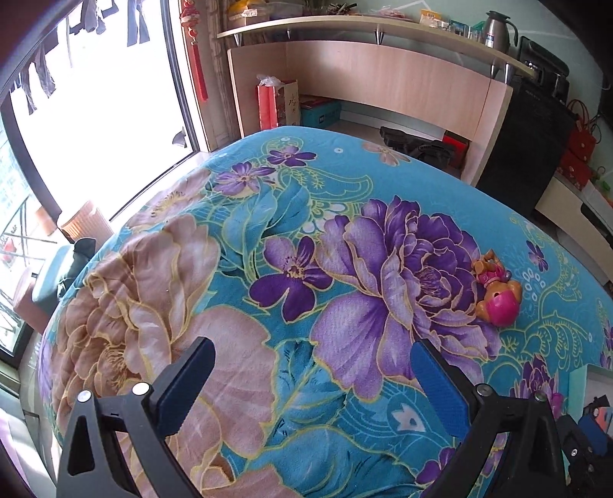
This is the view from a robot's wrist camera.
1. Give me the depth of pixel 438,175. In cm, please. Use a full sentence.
The z-distance from the camera to pixel 438,175 is 28.8 centimeters.
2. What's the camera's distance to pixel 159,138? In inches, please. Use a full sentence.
From where the picture was taken, pixel 159,138 is about 48.5 inches away.
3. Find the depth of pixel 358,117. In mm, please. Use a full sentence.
Pixel 358,117 sits 1342 millimeters from the camera.
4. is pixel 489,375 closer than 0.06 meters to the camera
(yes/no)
No.
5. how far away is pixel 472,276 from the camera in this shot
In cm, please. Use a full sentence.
In camera coordinates, pixel 472,276 has a depth of 19.6 centimeters.
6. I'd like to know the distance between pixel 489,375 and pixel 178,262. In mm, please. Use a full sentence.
The distance of pixel 489,375 from pixel 178,262 is about 294 millimeters.
